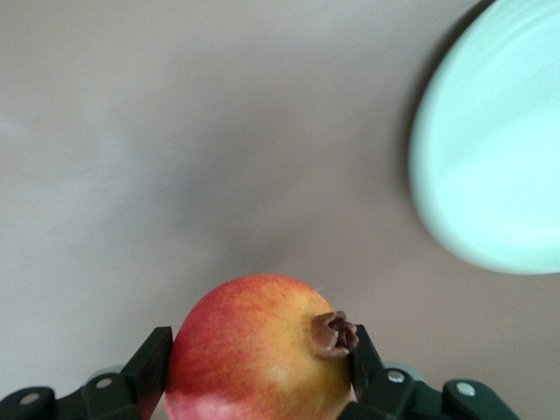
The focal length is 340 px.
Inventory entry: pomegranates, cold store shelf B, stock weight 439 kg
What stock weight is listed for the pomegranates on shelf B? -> 439 kg
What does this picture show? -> A black gripper is around a red and yellow pomegranate on a plain greyish surface, with part of a pale turquoise round dish at the upper right.
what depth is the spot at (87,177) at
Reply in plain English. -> Along the camera's viewing axis, the spot at (87,177) is 28.8 centimeters out.
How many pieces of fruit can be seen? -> There is one piece of fruit.
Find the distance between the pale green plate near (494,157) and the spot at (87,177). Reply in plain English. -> The Euclidean distance from the pale green plate near (494,157) to the spot at (87,177) measures 32.9 centimeters.
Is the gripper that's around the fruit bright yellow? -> No, it's black.
